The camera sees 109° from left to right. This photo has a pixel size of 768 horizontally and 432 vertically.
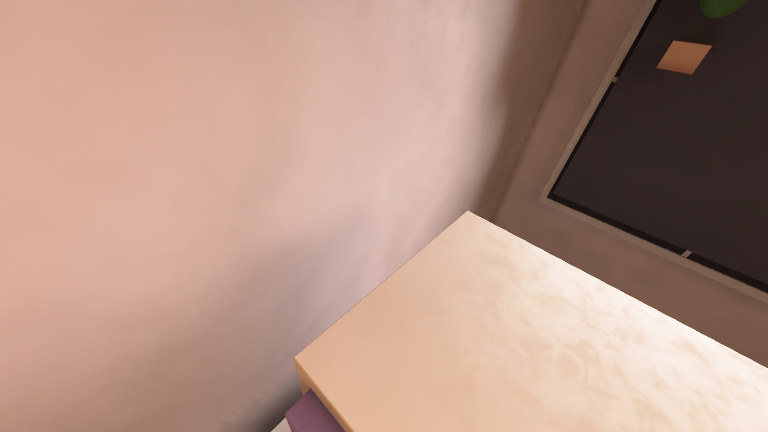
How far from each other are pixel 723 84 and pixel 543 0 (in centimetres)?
90.5

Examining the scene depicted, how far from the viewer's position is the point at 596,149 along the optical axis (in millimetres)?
1598

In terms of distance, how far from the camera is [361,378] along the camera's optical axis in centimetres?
30.5

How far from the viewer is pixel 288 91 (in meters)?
0.478

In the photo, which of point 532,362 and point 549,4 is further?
point 549,4

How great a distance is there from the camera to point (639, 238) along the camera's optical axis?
1.647 m

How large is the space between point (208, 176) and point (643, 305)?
0.700 meters

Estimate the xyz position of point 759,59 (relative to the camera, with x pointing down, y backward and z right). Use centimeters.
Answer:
(-62.9, -111.7, 150.9)

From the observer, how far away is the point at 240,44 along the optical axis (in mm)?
392

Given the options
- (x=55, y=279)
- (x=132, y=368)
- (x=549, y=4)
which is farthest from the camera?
(x=549, y=4)

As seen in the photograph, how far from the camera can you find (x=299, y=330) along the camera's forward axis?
88.8 centimetres

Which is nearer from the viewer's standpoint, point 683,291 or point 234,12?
point 234,12

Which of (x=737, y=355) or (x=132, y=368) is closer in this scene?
(x=737, y=355)

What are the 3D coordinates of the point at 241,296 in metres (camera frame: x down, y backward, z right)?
(0.182, -0.627, -0.322)

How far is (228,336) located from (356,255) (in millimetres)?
417

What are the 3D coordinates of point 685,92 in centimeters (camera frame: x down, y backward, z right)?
(-57.1, -128.4, 139.3)

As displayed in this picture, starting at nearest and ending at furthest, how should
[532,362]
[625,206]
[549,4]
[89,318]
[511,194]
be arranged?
[532,362], [89,318], [549,4], [625,206], [511,194]

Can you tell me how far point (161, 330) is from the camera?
0.516 meters

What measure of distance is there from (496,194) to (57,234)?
2142 millimetres

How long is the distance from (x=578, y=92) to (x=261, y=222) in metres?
1.889

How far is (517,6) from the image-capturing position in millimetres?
936

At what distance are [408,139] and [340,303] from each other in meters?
0.622

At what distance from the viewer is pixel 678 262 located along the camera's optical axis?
1571mm
